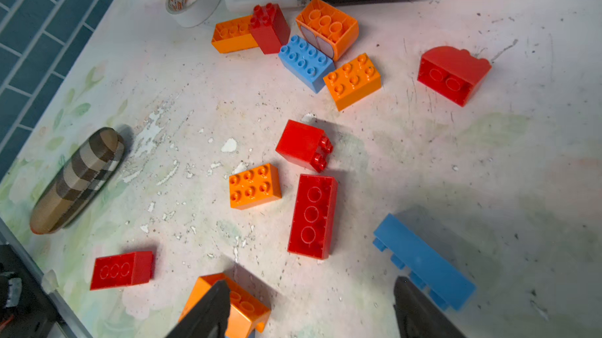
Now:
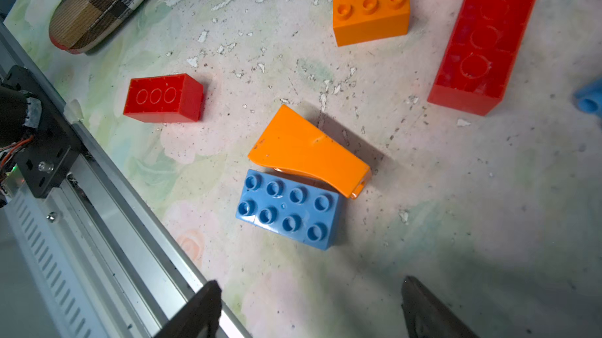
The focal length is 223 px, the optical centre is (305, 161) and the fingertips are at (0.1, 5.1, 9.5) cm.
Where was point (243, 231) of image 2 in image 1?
out of view
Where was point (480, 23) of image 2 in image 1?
[308, 204]
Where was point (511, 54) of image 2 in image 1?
[324, 226]
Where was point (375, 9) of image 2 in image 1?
[253, 193]
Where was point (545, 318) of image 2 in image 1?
out of view
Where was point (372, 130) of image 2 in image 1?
[268, 273]
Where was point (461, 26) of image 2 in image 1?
[297, 207]
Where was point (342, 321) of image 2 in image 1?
out of view
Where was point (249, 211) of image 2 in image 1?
out of view
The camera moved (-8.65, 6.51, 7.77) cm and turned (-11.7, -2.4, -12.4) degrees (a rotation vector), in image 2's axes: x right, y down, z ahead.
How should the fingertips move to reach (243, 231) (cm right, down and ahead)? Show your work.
Same point in image 1: out of view, so can't triangulate
Depth: about 16.6 cm
Right of the camera: about -4.7 cm
Down from the camera: about 4.9 cm
From the fingertips = (right, down, depth) - fingertips = (-4.7, 4.9, 16.6) - (0.1, 5.1, 9.5) = (-4.8, -0.2, 7.1) cm
Would closing now pinch that exact spot? no
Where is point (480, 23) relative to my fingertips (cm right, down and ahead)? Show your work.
Same point in image 1: (308, 204)
Lens distortion: small
With the camera's turn undone = (308, 204) rotated by (11.7, 2.4, 12.4) degrees = (313, 159)
Disparity in x = 313 - 480 = -167 px
Pixels from centre = 313 - 305 = 8 px
Depth = (focal length * move right - pixels from centre * move ahead) / disparity = (223 * (-8.65) - 8 * 7.77) / (-167) = (-1928.95 - 62.16) / (-167) = -1991.11 / (-167) = 11.9 cm
Right of the camera: about 9.3 cm
Down from the camera: about -6.9 cm
From the fingertips = (right, down, depth) - fingertips = (9.3, -6.9, 11.9) - (0.1, 5.1, 9.5) = (9.2, -12.0, 2.4) cm
Would closing now pinch that exact spot? no
